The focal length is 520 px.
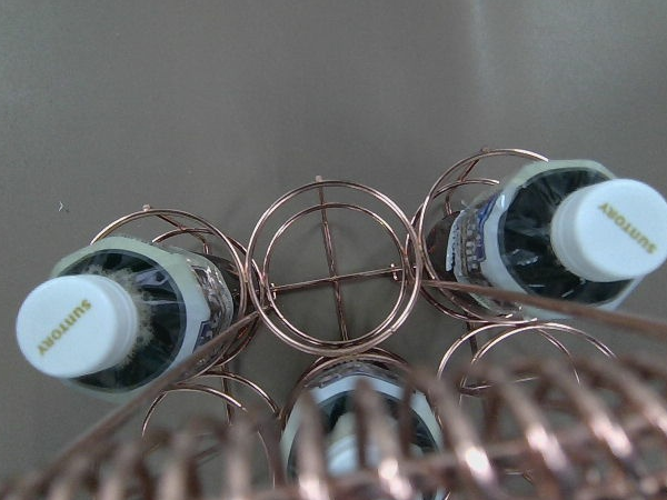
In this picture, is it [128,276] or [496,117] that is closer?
[128,276]

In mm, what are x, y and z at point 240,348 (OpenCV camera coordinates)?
(-55, 59, 307)

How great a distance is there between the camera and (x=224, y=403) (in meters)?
0.35

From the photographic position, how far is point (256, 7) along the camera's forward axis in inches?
15.42

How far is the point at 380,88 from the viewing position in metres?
0.38

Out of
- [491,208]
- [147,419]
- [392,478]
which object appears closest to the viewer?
[392,478]

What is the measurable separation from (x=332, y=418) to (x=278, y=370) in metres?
0.15

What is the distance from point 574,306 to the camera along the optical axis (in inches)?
7.37

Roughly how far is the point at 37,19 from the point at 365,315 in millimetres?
334

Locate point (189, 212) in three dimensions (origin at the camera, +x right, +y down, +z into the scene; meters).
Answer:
(-0.104, -0.027, 0.371)

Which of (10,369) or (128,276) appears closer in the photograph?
(128,276)

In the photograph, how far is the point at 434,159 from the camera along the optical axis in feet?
1.24

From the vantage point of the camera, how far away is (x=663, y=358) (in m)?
0.36

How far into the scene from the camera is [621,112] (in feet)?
1.25

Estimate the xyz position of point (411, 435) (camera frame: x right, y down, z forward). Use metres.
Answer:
(0.033, 0.077, 0.215)

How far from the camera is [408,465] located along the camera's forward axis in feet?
0.60

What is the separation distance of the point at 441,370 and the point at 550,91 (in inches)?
8.64

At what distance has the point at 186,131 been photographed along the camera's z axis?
37.9cm

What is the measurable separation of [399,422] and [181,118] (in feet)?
0.91

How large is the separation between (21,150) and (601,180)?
381 mm

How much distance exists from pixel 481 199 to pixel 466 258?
1.03 inches

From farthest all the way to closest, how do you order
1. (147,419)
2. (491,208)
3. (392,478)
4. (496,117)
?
1. (496,117)
2. (147,419)
3. (491,208)
4. (392,478)

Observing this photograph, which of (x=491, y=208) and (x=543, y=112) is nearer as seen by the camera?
(x=491, y=208)
